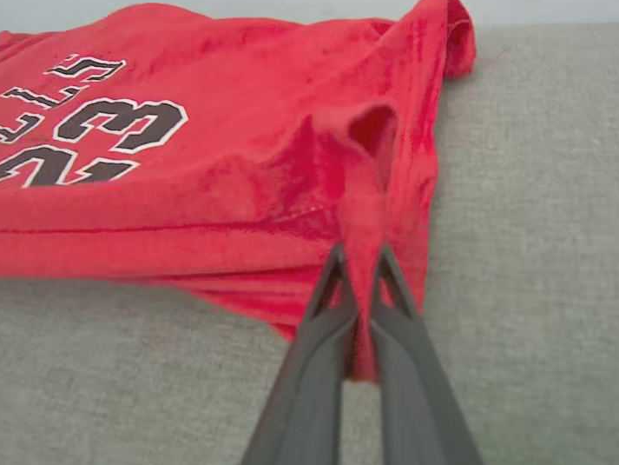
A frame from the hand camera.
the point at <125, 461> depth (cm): 14
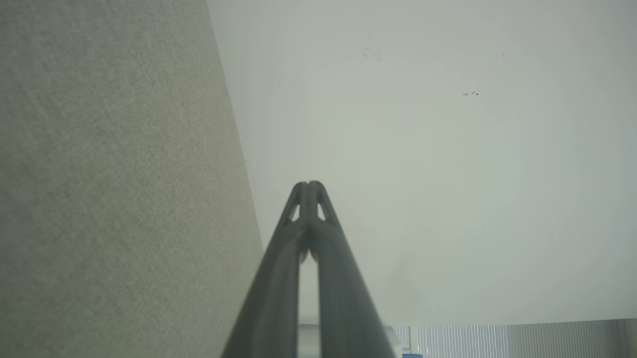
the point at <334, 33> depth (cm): 50
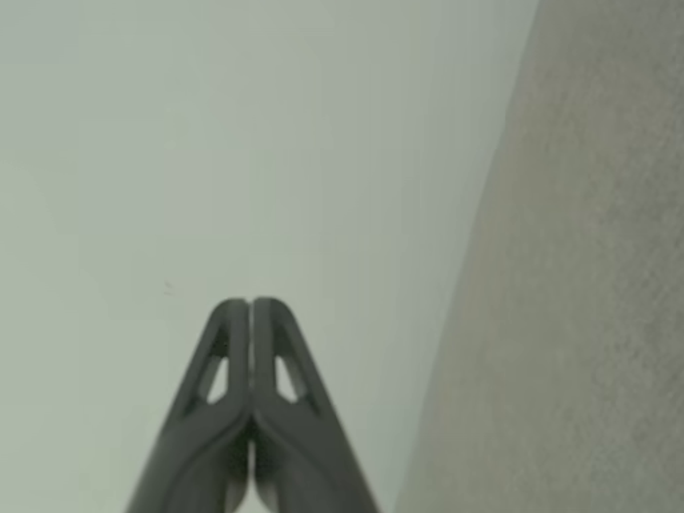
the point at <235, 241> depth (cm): 67
